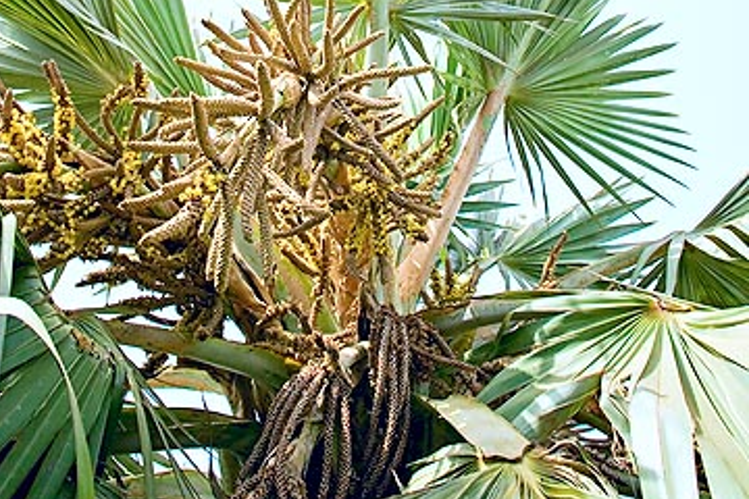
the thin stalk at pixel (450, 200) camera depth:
3.68 metres
